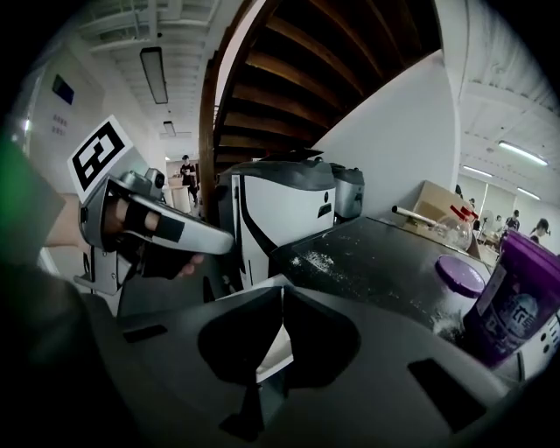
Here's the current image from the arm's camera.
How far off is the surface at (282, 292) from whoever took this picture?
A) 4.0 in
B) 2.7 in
A) 4.0 in

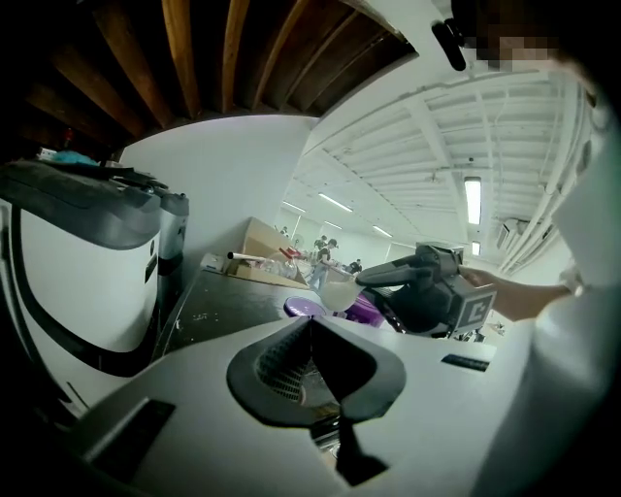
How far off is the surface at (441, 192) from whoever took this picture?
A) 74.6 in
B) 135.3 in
A) 74.6 in

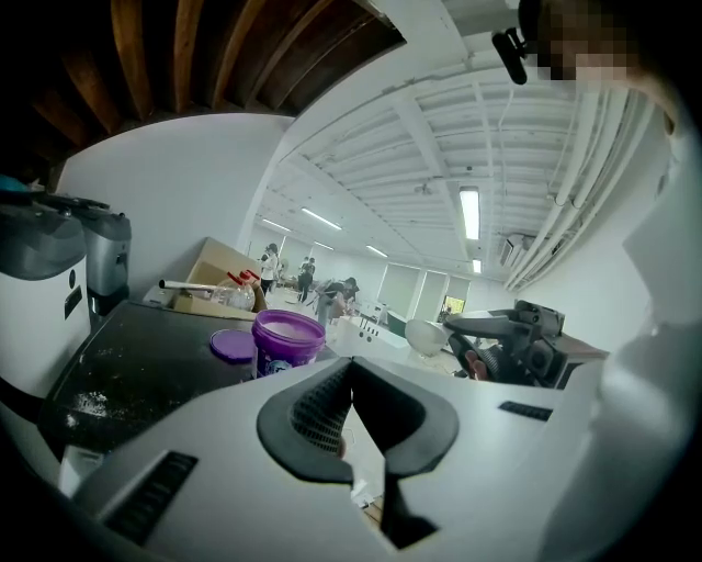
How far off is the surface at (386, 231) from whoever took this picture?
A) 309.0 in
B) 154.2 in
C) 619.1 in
B) 154.2 in

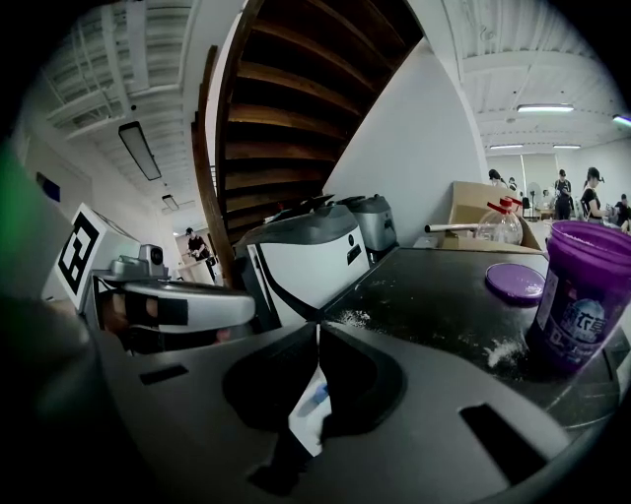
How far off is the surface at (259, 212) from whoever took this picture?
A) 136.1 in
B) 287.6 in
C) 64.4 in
C) 64.4 in

